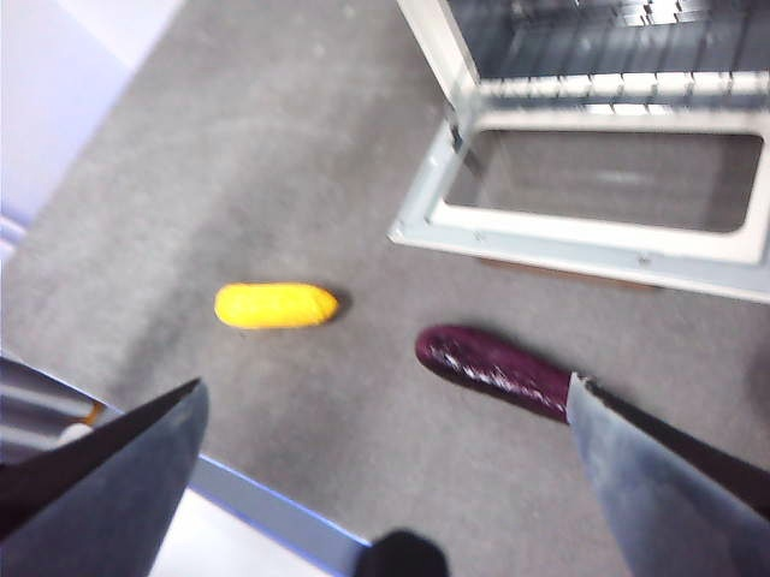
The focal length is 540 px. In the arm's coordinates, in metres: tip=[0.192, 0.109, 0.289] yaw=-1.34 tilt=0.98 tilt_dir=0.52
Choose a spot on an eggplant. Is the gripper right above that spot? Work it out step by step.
Eggplant: pixel (495, 372)
Spot straight below the gripper: (558, 533)
Error right in the picture ≈ -0.024 m
Error up in the picture ≈ 0.103 m
Picture right, in the arm's axes = (cos(yaw), sin(yaw)) = (cos(-1.34), sin(-1.34)) = (0.229, -0.973)
Picture up, in the arm's axes = (-sin(yaw), cos(yaw)) = (0.973, 0.229)
Move = error right × picture right + error up × picture up = -0.024 × (0.229, -0.973) + 0.103 × (0.973, 0.229) = (0.095, 0.047) m
New position = tip + move = (0.192, 0.109) + (0.095, 0.047) = (0.287, 0.156) m
Distance to move = √(0.095² + 0.047²) = 0.106 m
Lined up (within 0.02 m)? 0.106 ≥ 0.02, so no
